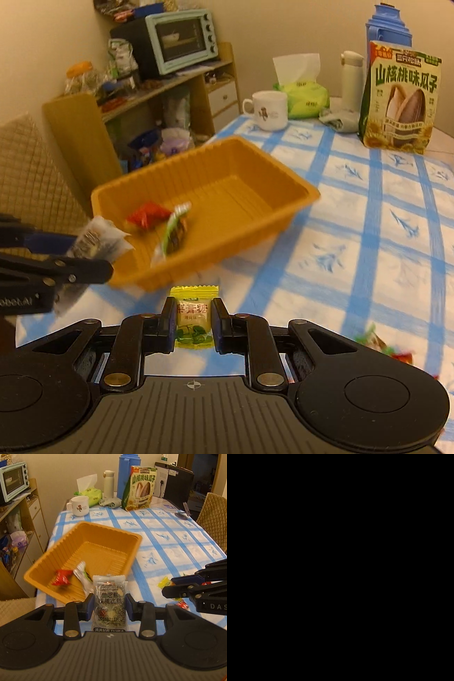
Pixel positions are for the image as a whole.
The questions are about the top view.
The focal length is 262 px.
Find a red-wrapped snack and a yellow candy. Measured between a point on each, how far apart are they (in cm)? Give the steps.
Red-wrapped snack: at (147, 215), depth ≈ 37.9 cm
Yellow candy: at (194, 316), depth ≈ 12.7 cm
Gap across the image ≈ 10.2 cm
Depth gap = 37.9 − 12.7 = 25.2 cm
Total distance = √(gap across the image² + depth gap²) = √(10.2² + 25.2²) = 27.2 cm
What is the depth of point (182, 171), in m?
0.421
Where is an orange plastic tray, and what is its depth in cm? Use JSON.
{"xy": [281, 175], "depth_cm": 34.1}
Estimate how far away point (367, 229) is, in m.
0.317
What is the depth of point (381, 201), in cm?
34.6
